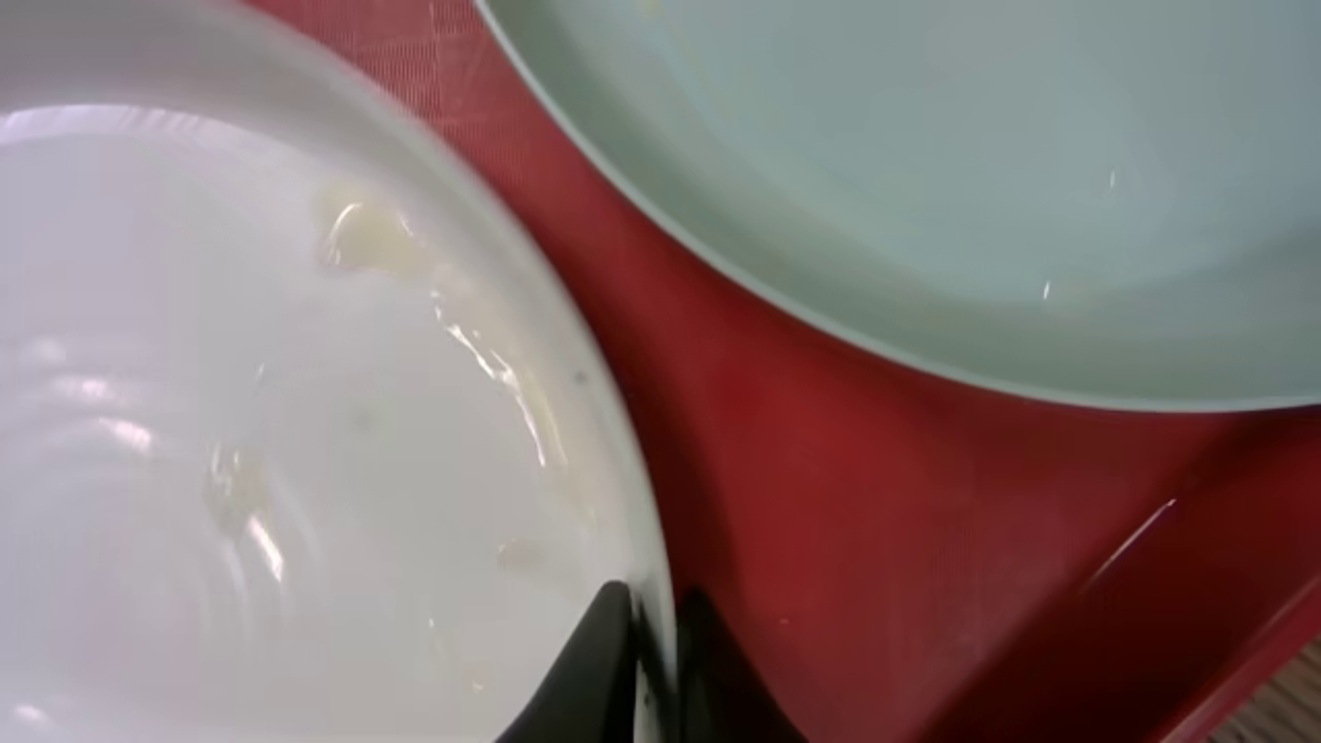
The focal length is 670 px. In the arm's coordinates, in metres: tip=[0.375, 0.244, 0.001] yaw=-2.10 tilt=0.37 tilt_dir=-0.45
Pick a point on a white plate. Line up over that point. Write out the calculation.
White plate: pixel (327, 508)
Where the gripper would land: (653, 604)
Offset right in the image ≈ -0.051 m
Offset up in the image ≈ 0.013 m
Image right, in the arm's axes = (cos(yaw), sin(yaw)) = (cos(-2.10), sin(-2.10)) = (-0.505, -0.863)
Image up, in the arm's axes = (-sin(yaw), cos(yaw)) = (0.863, -0.505)
Move = offset right × image right + offset up × image up = -0.051 × (-0.505, -0.863) + 0.013 × (0.863, -0.505) = (0.037, 0.037) m
New position = tip + move = (0.375, 0.244) + (0.037, 0.037) = (0.412, 0.281) m
Length of the move = √(0.037² + 0.037²) = 0.052 m
Already lined up (within 0.02 m)? 0.052 ≥ 0.02, so no
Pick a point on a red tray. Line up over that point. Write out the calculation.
Red tray: pixel (1002, 568)
Where the gripper would land: (653, 604)
Offset right in the image ≈ 0.051 m
Offset up in the image ≈ 0.006 m
Image right, in the arm's axes = (cos(yaw), sin(yaw)) = (cos(-2.10), sin(-2.10)) = (-0.505, -0.863)
Image up, in the arm's axes = (-sin(yaw), cos(yaw)) = (0.863, -0.505)
Move = offset right × image right + offset up × image up = 0.051 × (-0.505, -0.863) + 0.006 × (0.863, -0.505) = (-0.021, -0.047) m
New position = tip + move = (0.375, 0.244) + (-0.021, -0.047) = (0.354, 0.197) m
Length of the move = √((-0.021)² + (-0.047)²) = 0.051 m
Already lined up (within 0.02 m)? 0.051 ≥ 0.02, so no
